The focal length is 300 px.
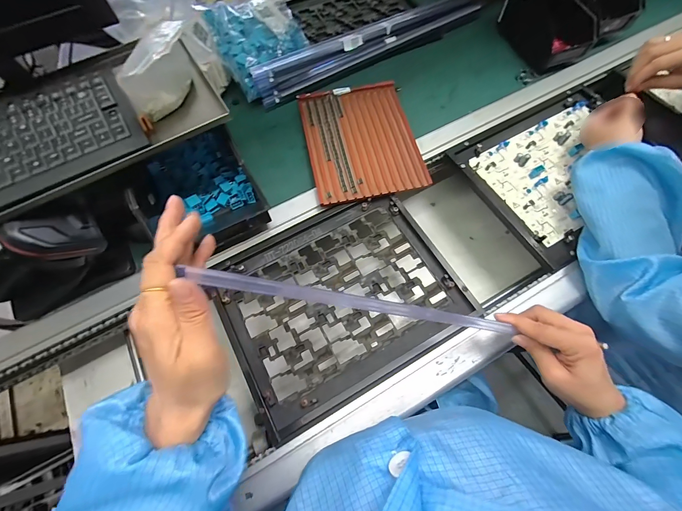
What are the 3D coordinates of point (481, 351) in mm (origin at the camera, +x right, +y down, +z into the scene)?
(182, 124, 390)

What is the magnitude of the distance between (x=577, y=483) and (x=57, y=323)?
0.728m

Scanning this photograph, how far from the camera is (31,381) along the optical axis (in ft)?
2.419

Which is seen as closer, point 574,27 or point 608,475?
point 608,475

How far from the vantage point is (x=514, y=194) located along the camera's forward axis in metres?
0.488

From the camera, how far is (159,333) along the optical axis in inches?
7.76

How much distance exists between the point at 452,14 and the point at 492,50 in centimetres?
11.2

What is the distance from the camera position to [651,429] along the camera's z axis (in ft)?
0.906

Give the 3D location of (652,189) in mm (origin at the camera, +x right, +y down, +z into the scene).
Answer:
(408, -86, 394)

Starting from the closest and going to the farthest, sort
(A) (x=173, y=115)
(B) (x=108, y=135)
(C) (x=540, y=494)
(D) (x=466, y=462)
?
1. (C) (x=540, y=494)
2. (D) (x=466, y=462)
3. (B) (x=108, y=135)
4. (A) (x=173, y=115)

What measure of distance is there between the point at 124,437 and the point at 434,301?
365 mm

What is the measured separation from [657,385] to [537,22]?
68.0 centimetres

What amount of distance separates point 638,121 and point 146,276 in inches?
25.23

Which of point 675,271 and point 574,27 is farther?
point 574,27

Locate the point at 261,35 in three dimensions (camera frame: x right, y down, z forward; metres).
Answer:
(-0.139, -0.387, 0.529)

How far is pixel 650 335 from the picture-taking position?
0.348 m

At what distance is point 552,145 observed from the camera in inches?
20.54

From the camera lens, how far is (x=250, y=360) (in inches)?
15.74

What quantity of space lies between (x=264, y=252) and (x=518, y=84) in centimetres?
57.3

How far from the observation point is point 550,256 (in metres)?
0.449

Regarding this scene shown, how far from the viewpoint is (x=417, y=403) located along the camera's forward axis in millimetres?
368

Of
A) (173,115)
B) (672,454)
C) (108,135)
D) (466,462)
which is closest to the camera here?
(466,462)
